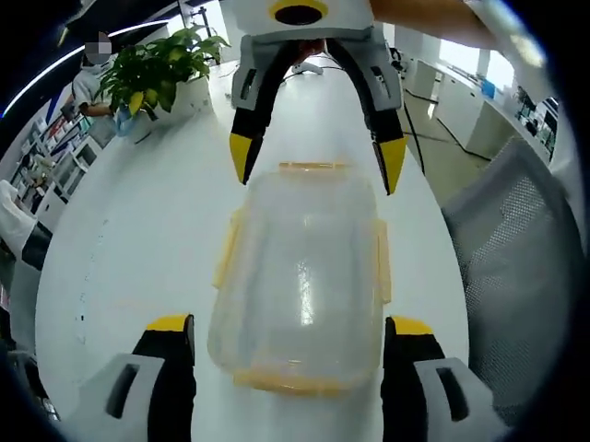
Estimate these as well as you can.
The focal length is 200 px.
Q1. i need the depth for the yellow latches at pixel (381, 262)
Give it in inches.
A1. 7.5 in

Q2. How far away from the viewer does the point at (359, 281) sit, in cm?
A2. 18.3 cm

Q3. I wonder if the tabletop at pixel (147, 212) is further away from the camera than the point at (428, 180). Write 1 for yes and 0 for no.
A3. 0

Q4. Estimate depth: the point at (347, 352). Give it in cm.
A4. 14.7 cm

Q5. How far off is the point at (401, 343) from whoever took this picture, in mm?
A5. 68 mm

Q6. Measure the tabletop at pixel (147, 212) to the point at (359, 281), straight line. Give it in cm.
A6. 33.3 cm

